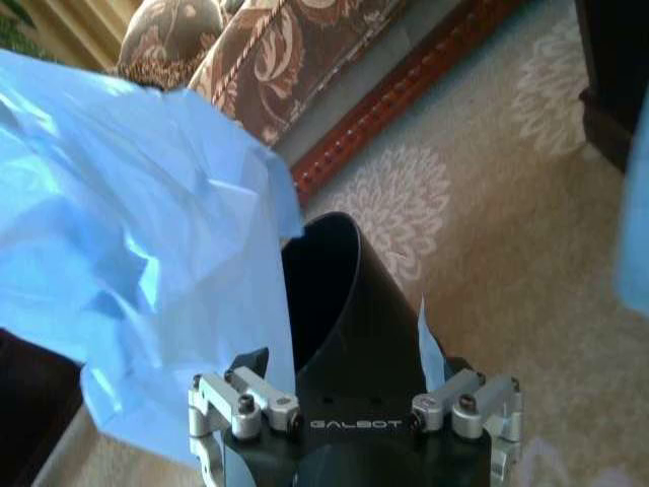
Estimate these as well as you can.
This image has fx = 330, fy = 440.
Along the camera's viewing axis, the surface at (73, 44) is 216 centimeters out.
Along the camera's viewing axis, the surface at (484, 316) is 56 centimeters out.
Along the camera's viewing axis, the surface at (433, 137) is 87 centimeters out.
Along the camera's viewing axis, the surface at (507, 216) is 61 centimeters out.
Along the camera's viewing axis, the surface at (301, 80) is 76 centimeters out.
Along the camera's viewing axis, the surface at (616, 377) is 41 centimeters out.
